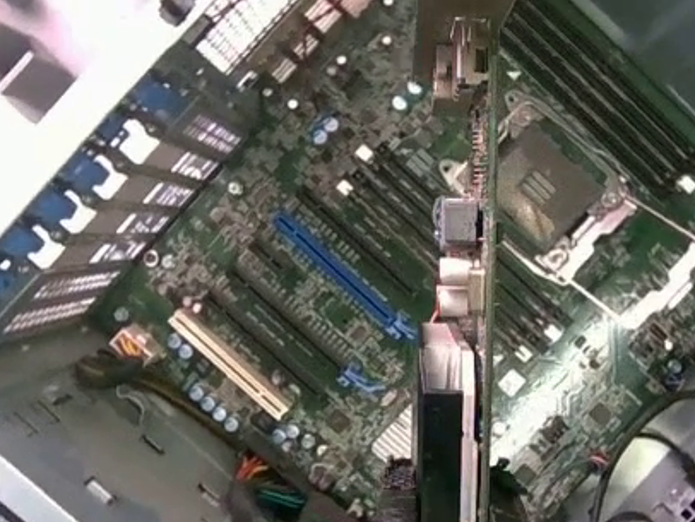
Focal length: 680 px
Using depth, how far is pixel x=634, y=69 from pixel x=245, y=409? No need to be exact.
about 305 mm
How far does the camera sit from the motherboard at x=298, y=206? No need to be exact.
about 400 mm
